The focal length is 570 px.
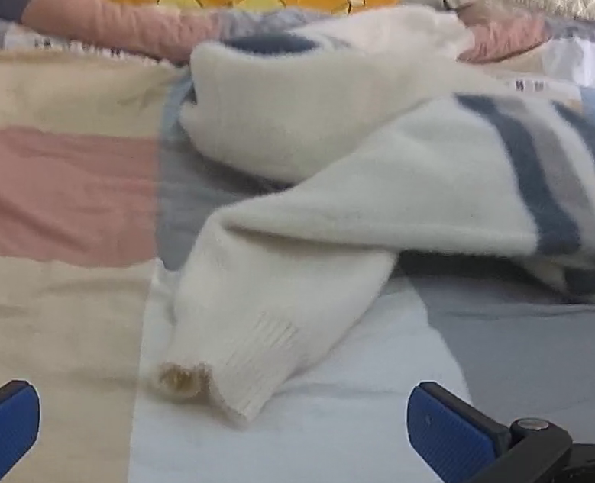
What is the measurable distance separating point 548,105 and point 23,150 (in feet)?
1.488

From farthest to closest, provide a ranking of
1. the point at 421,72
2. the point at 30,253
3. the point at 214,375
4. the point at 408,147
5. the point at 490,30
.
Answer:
1. the point at 490,30
2. the point at 421,72
3. the point at 408,147
4. the point at 30,253
5. the point at 214,375

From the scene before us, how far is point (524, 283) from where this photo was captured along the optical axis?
412mm

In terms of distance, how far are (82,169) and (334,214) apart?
0.714 feet

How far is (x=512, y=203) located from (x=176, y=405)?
0.268 m

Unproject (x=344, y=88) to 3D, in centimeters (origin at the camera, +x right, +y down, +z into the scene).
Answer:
(3.9, -12.2, 44.9)

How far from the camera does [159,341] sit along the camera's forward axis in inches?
11.87

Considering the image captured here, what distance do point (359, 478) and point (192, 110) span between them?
1.109 feet

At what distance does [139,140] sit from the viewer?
0.510 m

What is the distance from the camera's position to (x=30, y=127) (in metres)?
0.487

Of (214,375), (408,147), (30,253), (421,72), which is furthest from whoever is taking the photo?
(421,72)

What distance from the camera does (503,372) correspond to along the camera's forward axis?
323 millimetres

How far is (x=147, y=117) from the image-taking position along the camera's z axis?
559 millimetres

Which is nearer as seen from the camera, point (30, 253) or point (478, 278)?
point (30, 253)

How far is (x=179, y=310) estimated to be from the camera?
0.309 metres

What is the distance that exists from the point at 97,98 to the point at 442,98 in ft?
1.154

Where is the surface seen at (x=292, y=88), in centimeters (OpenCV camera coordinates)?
(-0.2, -12.1, 44.5)

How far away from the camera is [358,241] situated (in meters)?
0.363

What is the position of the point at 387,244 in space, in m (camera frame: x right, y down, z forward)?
(0.058, 0.002, 0.367)

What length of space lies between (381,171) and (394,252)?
2.20 inches

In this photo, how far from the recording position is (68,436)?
0.237 metres

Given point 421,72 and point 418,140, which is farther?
point 421,72
